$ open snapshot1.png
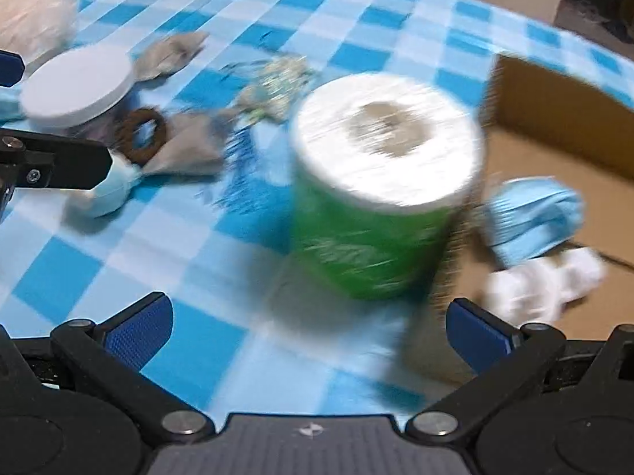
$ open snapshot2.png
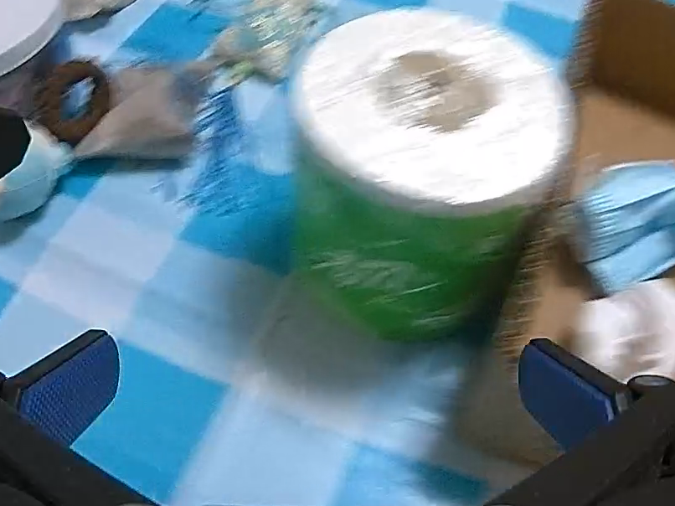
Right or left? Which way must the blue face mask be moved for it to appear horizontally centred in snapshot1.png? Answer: Left.
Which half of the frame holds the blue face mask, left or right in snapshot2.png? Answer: Right.
